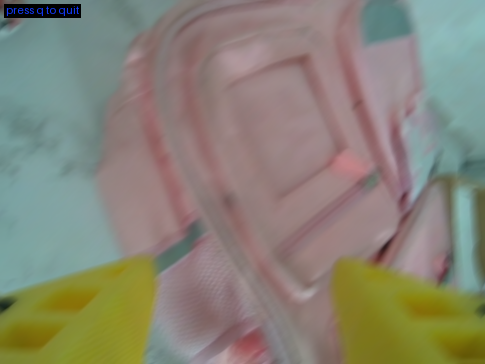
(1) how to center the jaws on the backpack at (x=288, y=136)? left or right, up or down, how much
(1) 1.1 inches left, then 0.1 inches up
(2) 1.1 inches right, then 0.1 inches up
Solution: (2) 1.1 inches right, then 0.1 inches up
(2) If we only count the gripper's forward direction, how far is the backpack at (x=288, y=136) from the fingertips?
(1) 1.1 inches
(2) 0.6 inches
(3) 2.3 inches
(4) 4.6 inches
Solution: (4) 4.6 inches
